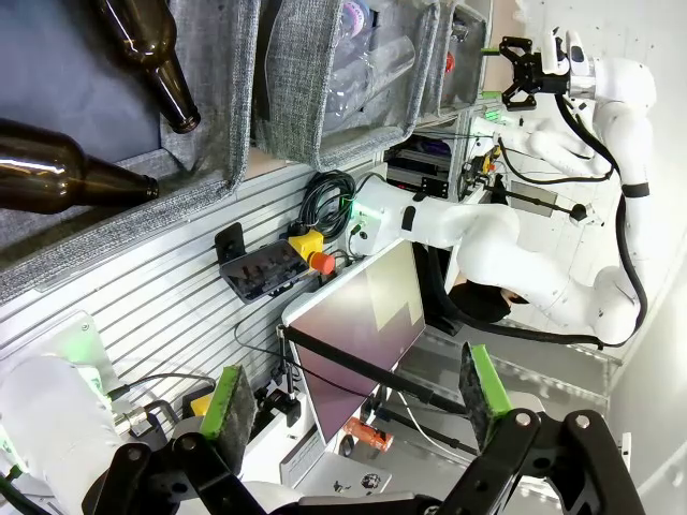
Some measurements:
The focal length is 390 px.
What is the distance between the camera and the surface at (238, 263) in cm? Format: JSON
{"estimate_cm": 58}

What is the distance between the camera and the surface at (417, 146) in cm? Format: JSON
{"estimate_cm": 229}

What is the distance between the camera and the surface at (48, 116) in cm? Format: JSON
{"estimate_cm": 20}

